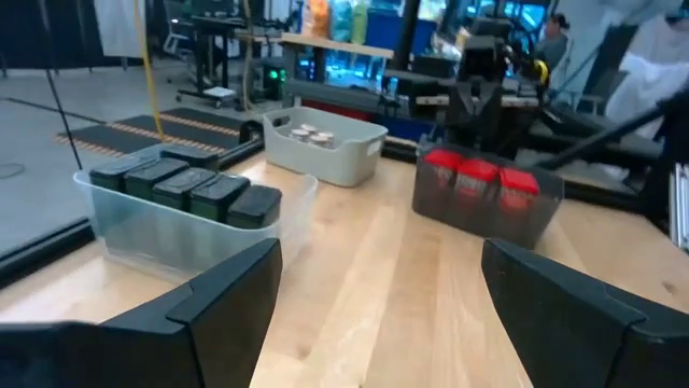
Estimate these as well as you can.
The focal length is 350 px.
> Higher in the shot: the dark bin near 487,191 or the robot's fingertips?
The dark bin near 487,191.
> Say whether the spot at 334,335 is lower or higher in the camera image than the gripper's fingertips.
Lower.
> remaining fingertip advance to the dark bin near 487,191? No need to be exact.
Around 34 cm.
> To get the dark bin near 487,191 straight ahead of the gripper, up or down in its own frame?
Down.
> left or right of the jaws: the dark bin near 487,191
Right.
